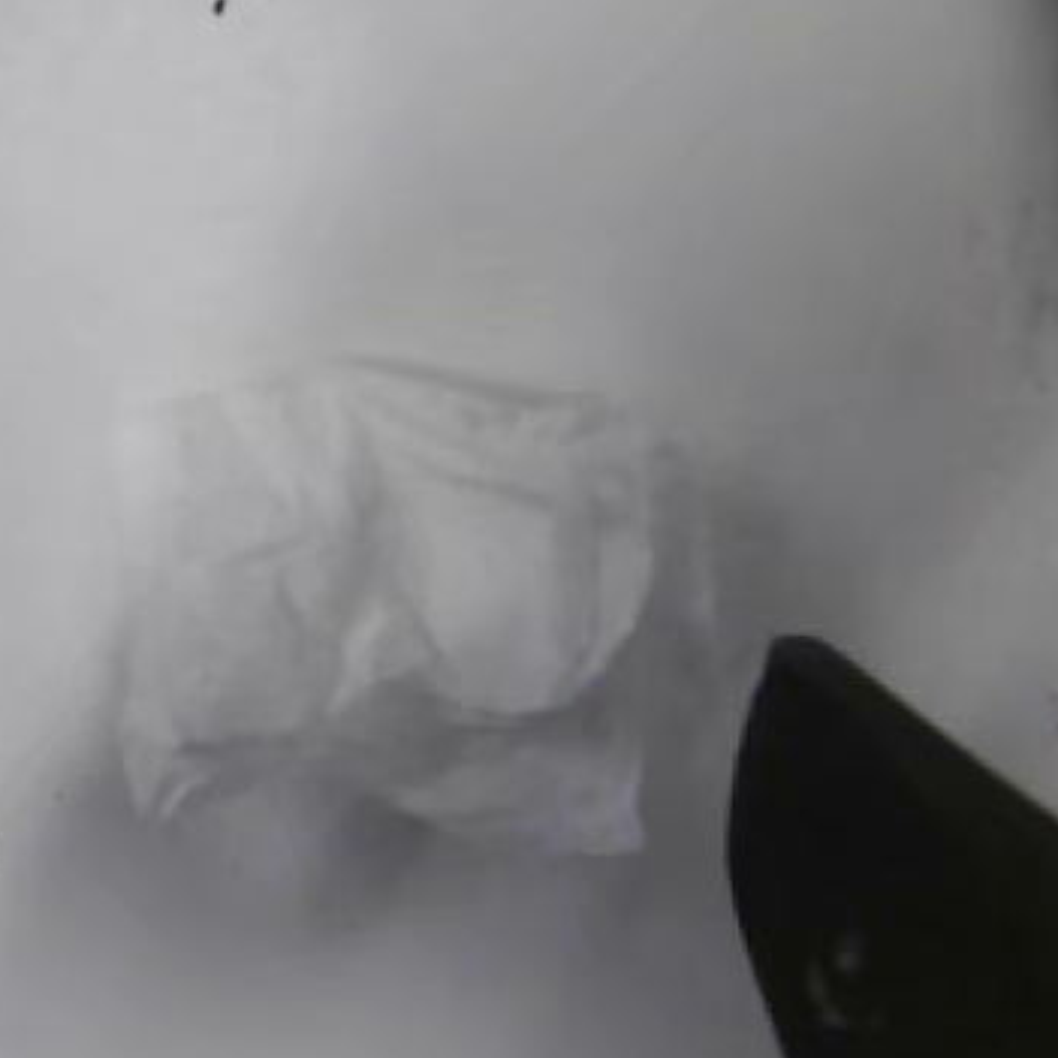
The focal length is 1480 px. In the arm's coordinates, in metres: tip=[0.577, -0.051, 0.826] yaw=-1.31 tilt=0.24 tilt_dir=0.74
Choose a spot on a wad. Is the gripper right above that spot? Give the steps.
Wad: pixel (393, 595)
Going straight down, the gripper lands at: (385, 647)
Error right in the image ≈ 0.001 m
Error up in the image ≈ 0.006 m
Image right, in the arm's axes = (cos(yaw), sin(yaw)) = (cos(-1.31), sin(-1.31)) = (0.258, -0.966)
Image up, in the arm's axes = (-sin(yaw), cos(yaw)) = (0.966, 0.258)
Move = error right * image right + error up * image up = 0.001 * (0.258, -0.966) + 0.006 * (0.966, 0.258) = (0.006, 0.001) m
Goal = tip + move = (0.577, -0.051) + (0.006, 0.001) = (0.583, -0.050) m
Length of the move = sqrt(0.006^2 + 0.001^2) = 0.006 m
Lined up (within 0.02 m)? 0.006 < 0.02, so yes
